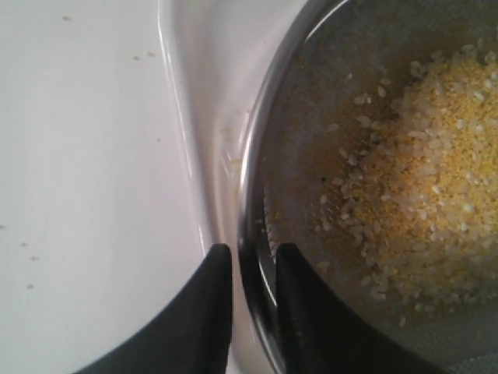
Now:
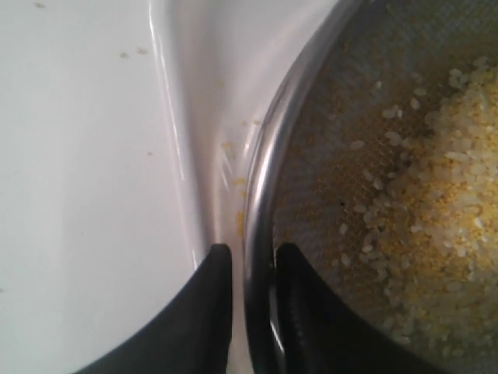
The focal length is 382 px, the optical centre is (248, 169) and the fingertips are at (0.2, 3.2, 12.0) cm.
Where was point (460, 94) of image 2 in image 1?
[419, 82]
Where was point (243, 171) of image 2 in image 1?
[238, 153]
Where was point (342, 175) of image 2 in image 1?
[322, 154]
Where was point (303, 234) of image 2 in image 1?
[290, 205]
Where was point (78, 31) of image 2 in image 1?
[98, 39]
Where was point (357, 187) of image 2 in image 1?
[335, 164]
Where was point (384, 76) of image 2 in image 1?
[355, 69]
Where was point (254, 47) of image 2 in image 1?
[246, 46]
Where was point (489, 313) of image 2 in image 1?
[452, 271]
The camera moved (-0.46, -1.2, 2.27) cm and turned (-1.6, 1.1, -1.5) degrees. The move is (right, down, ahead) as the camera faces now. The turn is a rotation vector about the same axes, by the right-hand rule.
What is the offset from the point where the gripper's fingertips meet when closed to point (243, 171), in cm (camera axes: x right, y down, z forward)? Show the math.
Same point in image 1: (238, 153)
Lens distortion: small
Corrected for the turn = (238, 153) rotated by (1.6, -1.1, 1.5) degrees = (231, 142)
Disparity in y = 142 - 171 = -29 px
Pixels from centre = 142 - 169 = -27 px
Depth = (focal length · move down - pixels from centre · move ahead) / disparity = (382 · (-1.2) - (-27) · 2.27) / (-29) = (-458.4 - (-61.29)) / (-29) = -397.11 / (-29) = 13.7 cm
Right of the camera = (x - centre x) · depth / focal length = (243 - 248) · 13.7 / 382 = -0.2 cm
Down from the camera = (y - centre y) · depth / focal length = (171 - 169) · 13.7 / 382 = 0.1 cm
Offset = (right, down, depth) - fingertips = (-0.2, 0.1, 13.7) - (0.2, 3.2, 12.0) = (-0.4, -3.1, 1.7) cm
Between the fingers? no
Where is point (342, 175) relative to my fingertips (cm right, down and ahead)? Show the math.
Same point in image 1: (322, 154)
Lens distortion: small
Corrected for the turn = (322, 154) rotated by (1.6, -1.1, 1.5) degrees = (315, 145)
Disparity in y = 145 - 175 = -30 px
Pixels from centre = 145 - 169 = -24 px
Depth = (focal length · move down - pixels from centre · move ahead) / disparity = (382 · (-1.2) - (-24) · 2.27) / (-30) = (-458.4 - (-54.48)) / (-30) = -403.92 / (-30) = 13.5 cm
Right of the camera = (x - centre x) · depth / focal length = (342 - 248) · 13.5 / 382 = 3.3 cm
Down from the camera = (y - centre y) · depth / focal length = (175 - 169) · 13.5 / 382 = 0.2 cm
Offset = (right, down, depth) - fingertips = (3.3, 0.2, 13.5) - (0.2, 3.2, 12.0) = (3.1, -3.0, 1.5) cm
Between the fingers? no
